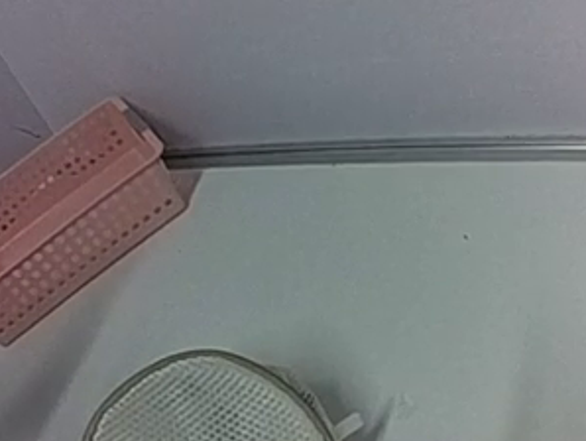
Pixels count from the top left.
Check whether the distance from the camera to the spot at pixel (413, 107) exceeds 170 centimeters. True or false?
false
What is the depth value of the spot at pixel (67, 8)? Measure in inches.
approximately 30.2 inches
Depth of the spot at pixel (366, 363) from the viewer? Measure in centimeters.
approximately 52.3 centimeters
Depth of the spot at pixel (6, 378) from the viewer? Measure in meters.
approximately 0.675 meters
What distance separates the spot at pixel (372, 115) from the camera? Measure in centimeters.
approximately 72.3 centimeters
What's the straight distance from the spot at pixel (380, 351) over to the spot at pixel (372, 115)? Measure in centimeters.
approximately 29.4 centimeters
